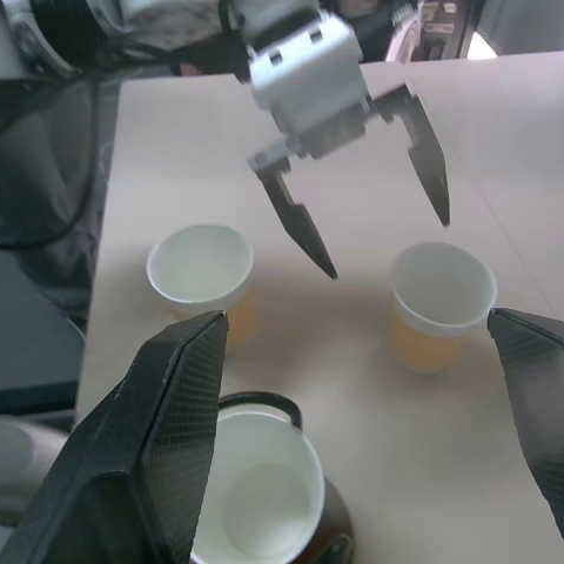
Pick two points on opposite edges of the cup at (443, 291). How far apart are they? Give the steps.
Actual size ≈ 9.4 cm
Edges: (442, 368), (445, 243)
Size in pixels = √((445 − 442)² + (368 − 243)²) = 125 px
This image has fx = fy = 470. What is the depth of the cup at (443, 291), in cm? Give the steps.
Distance from the camera = focal length × actual size ÷ size in pixels = 470 × 9.4 ÷ 125 = 35.3 cm
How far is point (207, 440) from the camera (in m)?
0.086
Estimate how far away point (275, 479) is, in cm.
30.8
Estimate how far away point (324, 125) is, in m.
0.223
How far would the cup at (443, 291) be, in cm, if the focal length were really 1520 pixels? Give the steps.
Distance from the camera = focal length × actual size ÷ size in pixels = 1520 × 9.4 ÷ 125 = 114.3 cm
